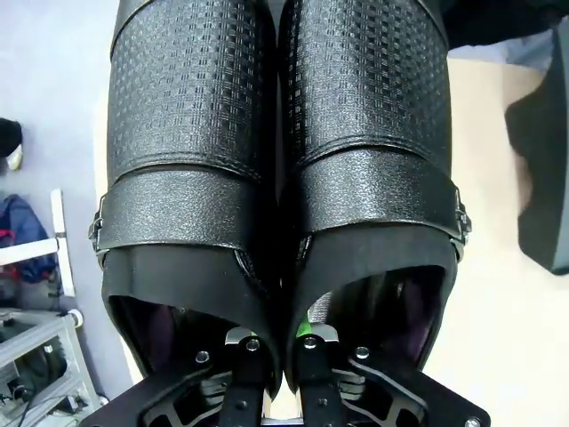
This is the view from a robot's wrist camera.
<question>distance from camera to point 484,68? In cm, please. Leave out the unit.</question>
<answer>29.2</answer>
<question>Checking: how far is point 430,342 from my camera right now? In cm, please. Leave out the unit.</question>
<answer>12.5</answer>
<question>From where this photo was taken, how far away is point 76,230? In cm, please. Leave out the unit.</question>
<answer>133.0</answer>
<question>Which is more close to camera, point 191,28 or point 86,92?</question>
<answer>point 191,28</answer>
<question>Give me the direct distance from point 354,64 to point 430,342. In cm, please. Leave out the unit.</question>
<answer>11.9</answer>
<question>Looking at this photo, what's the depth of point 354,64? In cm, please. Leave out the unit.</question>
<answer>10.9</answer>
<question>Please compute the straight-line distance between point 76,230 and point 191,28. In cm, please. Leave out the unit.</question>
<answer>156.0</answer>
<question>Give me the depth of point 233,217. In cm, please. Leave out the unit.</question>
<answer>10.7</answer>
